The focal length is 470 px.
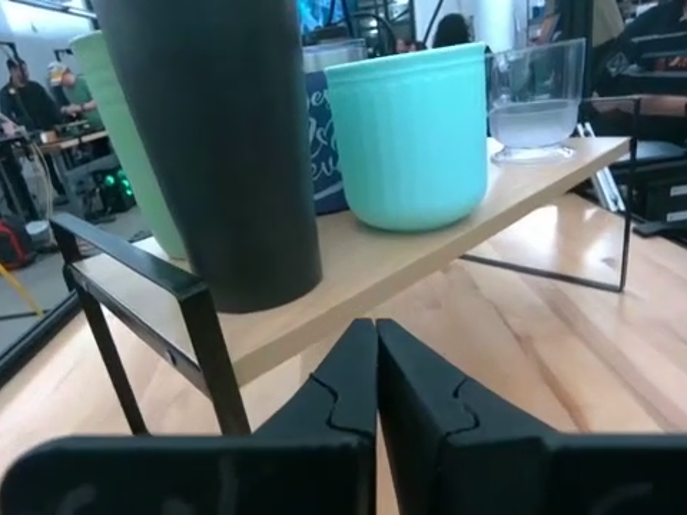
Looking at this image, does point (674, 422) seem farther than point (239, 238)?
Yes

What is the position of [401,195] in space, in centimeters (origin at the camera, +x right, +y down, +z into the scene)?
(3.0, -3.3, 24.4)

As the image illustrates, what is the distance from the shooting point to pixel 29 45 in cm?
484.1

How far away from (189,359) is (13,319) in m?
3.447

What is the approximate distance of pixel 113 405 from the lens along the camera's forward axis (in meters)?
0.393

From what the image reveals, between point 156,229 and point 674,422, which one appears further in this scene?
point 674,422

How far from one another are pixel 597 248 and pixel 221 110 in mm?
517

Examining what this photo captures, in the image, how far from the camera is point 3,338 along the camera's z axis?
266.5cm

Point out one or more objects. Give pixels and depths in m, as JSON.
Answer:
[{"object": "black cup", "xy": [215, 143], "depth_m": 0.169}, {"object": "cyan mug", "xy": [415, 136], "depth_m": 0.230}]

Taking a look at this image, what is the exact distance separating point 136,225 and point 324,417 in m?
5.098

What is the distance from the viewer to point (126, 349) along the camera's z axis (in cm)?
48.3

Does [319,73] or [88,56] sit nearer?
[88,56]

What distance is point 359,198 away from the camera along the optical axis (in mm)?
255

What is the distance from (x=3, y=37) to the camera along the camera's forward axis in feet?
15.121

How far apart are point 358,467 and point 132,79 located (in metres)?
0.167

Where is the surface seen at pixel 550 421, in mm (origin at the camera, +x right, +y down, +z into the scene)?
(138, 110, 310)

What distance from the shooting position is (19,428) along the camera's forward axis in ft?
1.242

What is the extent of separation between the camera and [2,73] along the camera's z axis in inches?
180.87
